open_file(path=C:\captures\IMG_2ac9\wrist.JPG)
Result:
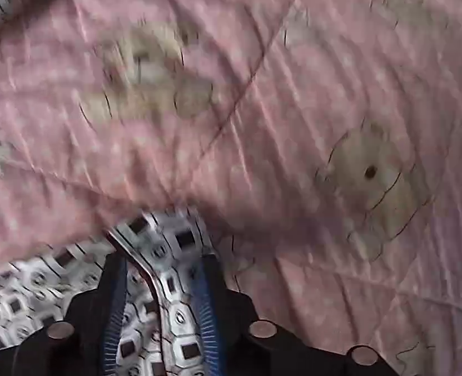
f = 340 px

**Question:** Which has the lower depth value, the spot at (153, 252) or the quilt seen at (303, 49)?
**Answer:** spot at (153, 252)

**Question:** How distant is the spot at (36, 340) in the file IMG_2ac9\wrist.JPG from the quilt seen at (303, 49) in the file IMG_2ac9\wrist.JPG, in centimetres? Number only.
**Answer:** 16.7

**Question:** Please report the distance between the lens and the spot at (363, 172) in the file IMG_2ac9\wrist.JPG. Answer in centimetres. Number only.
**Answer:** 15.8

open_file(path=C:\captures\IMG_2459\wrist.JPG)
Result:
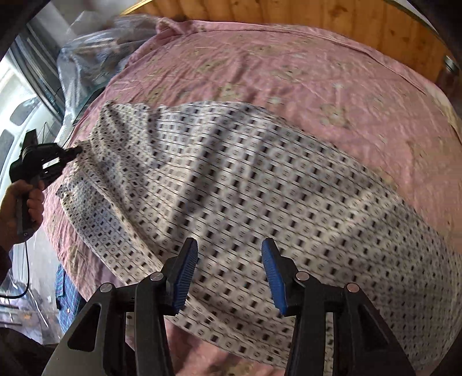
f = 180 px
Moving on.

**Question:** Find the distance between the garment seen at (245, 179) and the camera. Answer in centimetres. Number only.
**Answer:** 17.0

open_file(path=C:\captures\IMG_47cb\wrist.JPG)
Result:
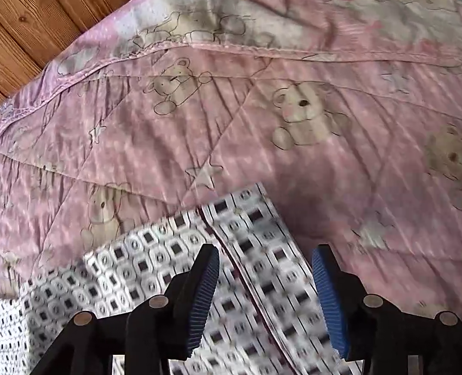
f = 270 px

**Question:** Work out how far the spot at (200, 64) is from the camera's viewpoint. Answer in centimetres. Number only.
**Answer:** 20.9

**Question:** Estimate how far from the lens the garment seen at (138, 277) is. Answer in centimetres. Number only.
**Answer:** 16.0

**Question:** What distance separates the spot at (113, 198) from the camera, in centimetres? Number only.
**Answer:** 18.5

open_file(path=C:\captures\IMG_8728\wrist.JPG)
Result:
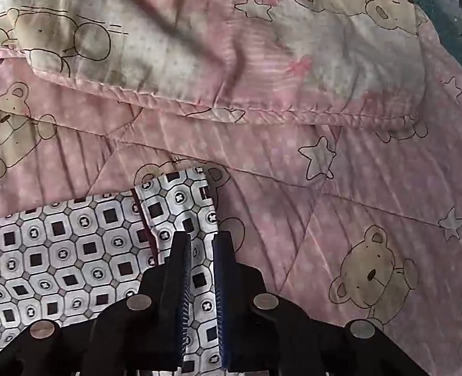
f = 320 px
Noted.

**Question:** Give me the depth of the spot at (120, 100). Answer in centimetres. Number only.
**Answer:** 17.2

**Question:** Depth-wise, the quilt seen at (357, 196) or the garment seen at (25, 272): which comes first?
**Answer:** garment

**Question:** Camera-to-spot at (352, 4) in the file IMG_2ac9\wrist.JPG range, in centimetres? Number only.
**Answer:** 17.2

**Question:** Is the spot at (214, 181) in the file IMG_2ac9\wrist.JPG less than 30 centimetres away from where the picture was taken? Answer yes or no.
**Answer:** yes

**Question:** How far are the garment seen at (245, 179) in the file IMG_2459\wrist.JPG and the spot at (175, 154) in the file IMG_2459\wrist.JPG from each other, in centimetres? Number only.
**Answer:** 9.6

